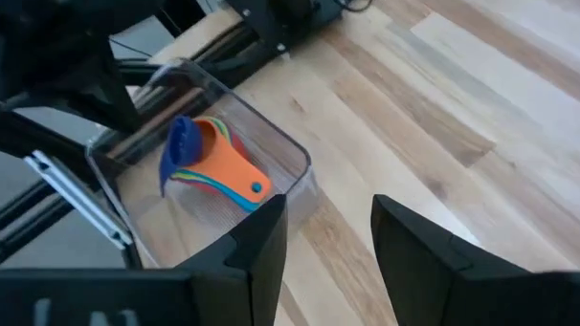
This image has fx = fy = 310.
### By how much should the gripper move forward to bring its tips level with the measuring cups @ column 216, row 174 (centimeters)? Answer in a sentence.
The measuring cups @ column 216, row 174 lies ahead of the gripper tips, along the gripper axis, by 19.5 centimeters.

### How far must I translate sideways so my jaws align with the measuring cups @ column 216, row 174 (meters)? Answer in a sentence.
Lining my fingers up with the measuring cups @ column 216, row 174 takes a sideways move of 0.098 meters to the left.

